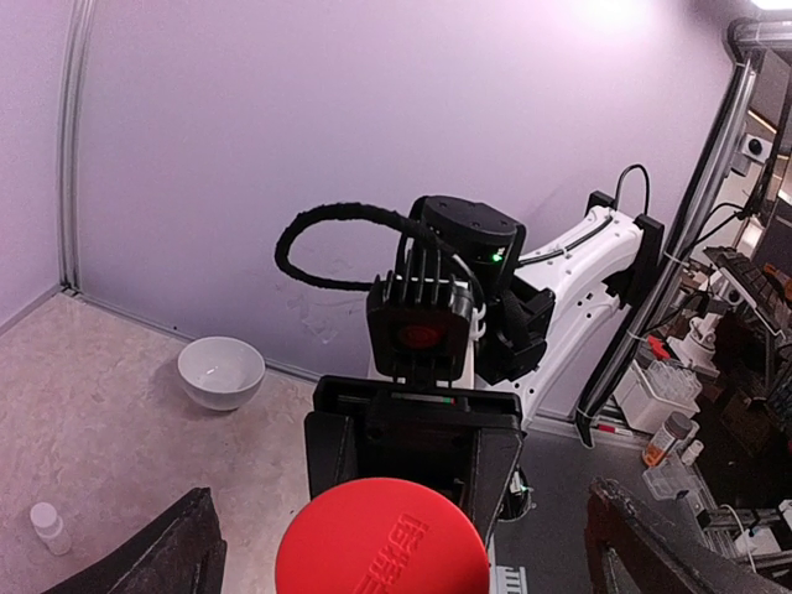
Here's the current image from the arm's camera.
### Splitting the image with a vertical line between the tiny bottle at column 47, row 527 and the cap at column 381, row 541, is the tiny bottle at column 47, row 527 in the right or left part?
left

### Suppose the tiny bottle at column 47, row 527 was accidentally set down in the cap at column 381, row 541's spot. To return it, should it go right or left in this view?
left

